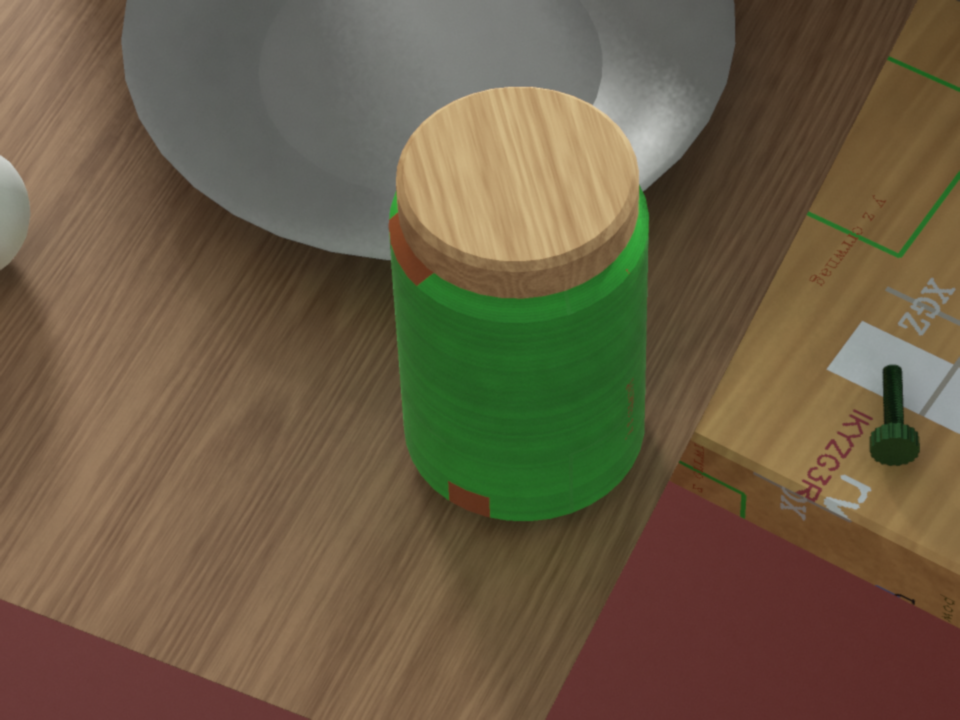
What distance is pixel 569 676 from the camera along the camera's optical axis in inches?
64.26

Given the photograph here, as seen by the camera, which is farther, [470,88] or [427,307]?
[470,88]

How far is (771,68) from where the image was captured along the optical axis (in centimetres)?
106.2

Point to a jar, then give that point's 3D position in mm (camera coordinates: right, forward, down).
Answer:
(520,302), at (11, 877, -15)

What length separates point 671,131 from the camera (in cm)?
102.1

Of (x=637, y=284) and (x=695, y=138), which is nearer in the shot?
(x=637, y=284)

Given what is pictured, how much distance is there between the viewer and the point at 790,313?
1002 mm

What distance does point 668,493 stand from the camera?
169.7cm

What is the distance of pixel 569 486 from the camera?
941 mm

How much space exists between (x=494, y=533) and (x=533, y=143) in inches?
4.99

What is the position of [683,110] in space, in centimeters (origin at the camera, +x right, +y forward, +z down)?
(6.3, 102.6, -7.7)

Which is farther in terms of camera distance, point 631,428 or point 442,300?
point 631,428

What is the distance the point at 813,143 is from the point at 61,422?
0.251m

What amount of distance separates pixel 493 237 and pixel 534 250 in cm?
1.2

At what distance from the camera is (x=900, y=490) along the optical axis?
961 mm

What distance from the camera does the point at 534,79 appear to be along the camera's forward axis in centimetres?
105.6

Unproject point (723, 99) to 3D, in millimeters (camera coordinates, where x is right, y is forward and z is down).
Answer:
(77, 1055, -82)

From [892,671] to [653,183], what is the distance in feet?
2.122
